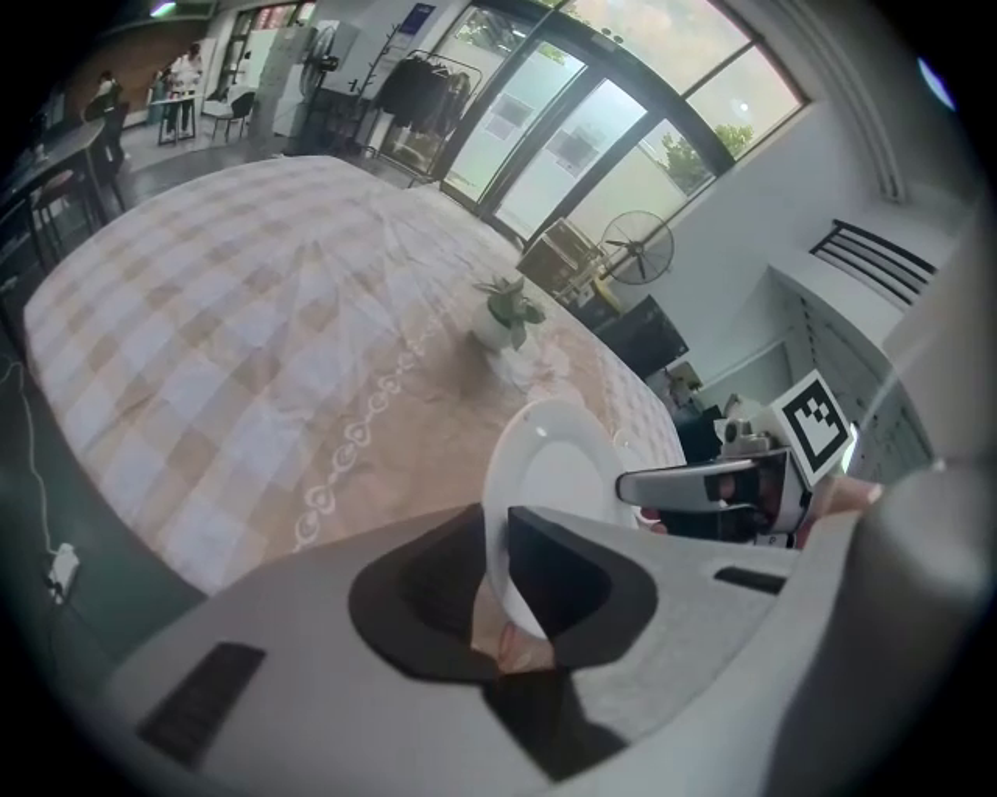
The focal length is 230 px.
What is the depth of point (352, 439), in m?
0.149
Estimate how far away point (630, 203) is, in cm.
202.7
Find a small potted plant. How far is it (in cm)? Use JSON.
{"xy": [500, 323], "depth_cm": 23.7}
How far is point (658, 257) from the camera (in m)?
1.992
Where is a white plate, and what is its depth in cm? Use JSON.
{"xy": [555, 458], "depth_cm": 14.6}
